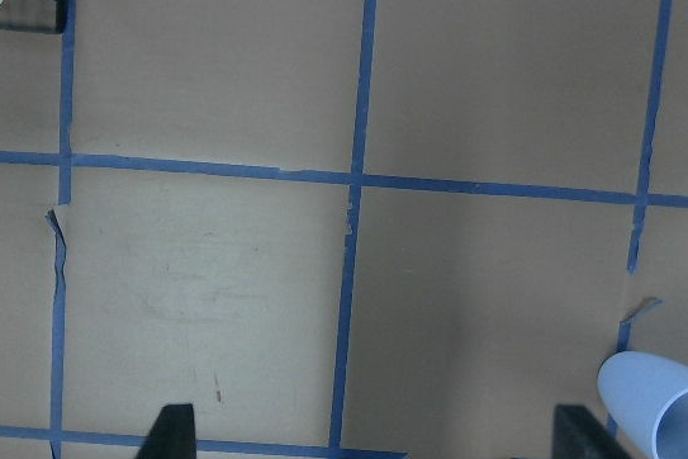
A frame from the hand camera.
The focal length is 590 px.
lateral offset of the cup at column 656, row 396 from the gripper fingers?
Right: 227 mm
How far ahead of your fingertips is the cup at column 656, row 396, counting only the way the gripper faces?
~250 mm
